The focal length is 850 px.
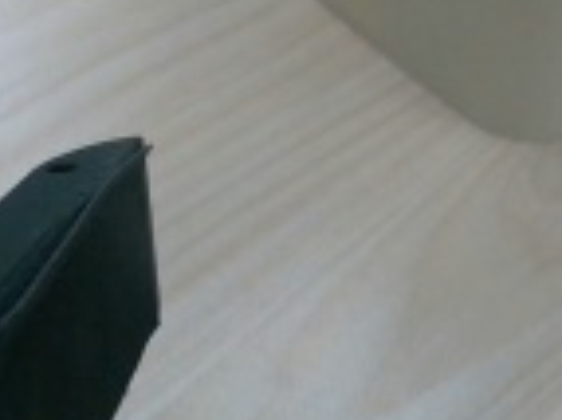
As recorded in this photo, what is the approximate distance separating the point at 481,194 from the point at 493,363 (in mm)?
46

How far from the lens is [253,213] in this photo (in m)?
0.216

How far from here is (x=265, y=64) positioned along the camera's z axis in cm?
24.5

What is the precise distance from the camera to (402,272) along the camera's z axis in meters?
0.205

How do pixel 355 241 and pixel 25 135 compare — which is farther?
pixel 25 135

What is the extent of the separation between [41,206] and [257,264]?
126 millimetres

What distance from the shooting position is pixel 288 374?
0.192 metres

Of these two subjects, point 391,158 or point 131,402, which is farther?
point 391,158

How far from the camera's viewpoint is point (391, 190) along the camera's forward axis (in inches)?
8.61

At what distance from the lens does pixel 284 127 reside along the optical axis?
0.232 metres

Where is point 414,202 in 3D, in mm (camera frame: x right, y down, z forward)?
(35, -2, 216)

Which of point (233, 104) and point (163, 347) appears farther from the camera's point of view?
point (233, 104)

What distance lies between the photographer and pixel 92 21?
25.7 cm

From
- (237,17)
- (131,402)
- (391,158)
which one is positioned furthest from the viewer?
(237,17)

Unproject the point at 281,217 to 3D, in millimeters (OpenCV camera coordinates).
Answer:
(1, 2, 216)

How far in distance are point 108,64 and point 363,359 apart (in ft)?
0.374

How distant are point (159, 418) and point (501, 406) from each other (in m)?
0.073

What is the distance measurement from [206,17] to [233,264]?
8.6 cm

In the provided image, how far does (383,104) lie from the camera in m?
0.235

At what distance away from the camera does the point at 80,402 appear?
8.3 centimetres

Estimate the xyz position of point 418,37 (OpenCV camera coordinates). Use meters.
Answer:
(0.038, -0.047, 0.225)

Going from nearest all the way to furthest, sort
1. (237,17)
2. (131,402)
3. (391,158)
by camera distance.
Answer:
(131,402), (391,158), (237,17)

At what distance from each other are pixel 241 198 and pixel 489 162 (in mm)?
66
